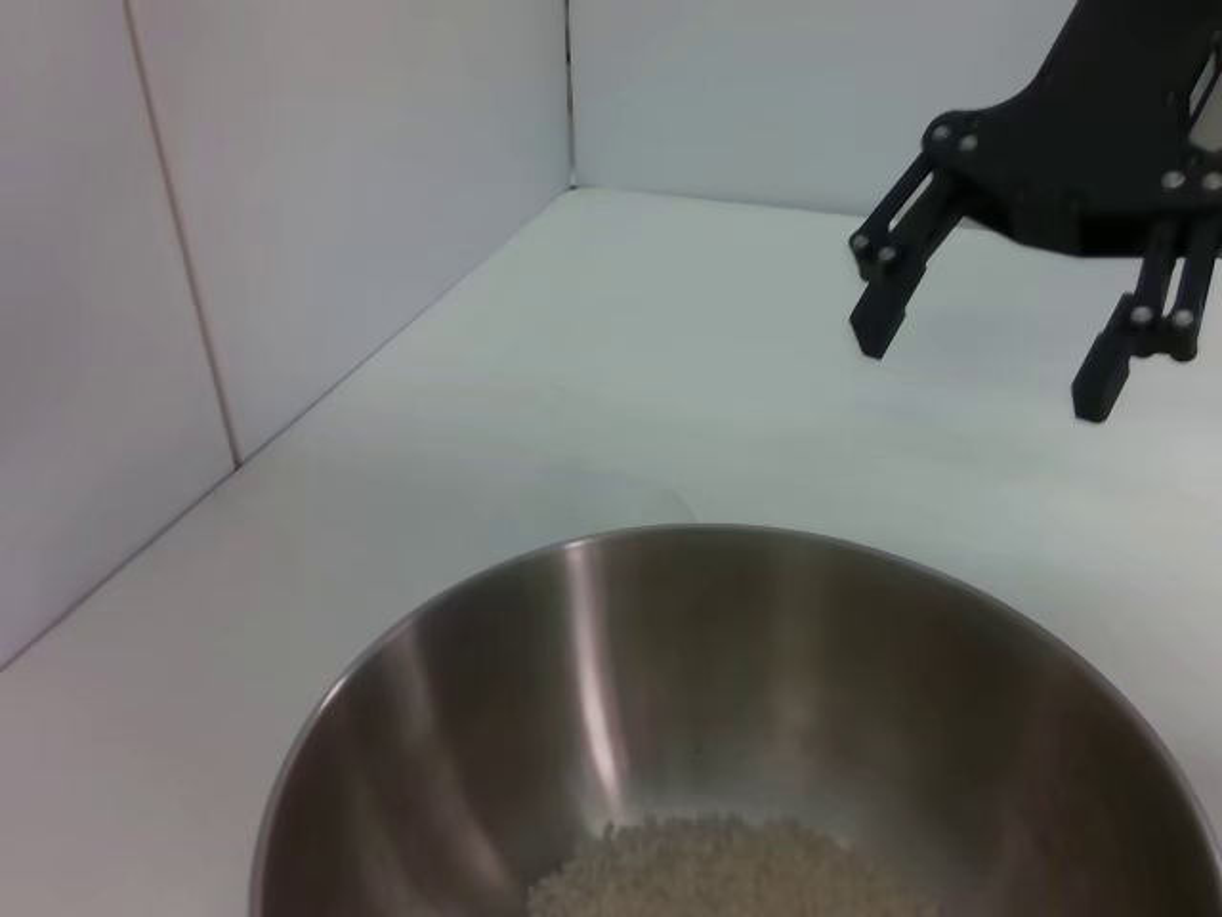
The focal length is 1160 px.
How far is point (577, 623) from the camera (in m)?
0.368
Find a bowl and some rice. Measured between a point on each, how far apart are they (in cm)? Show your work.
Bowl: at (632, 650), depth ≈ 37.5 cm
Rice: at (705, 870), depth ≈ 36.1 cm
Difference across the image ≈ 6.9 cm
Depth difference = 37.5 − 36.1 = 1.4 cm
Total distance = √(difference across the image² + depth difference²) = √(6.9² + 1.4²) = 7.0 cm
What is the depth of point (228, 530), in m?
0.521
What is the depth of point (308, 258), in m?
0.577
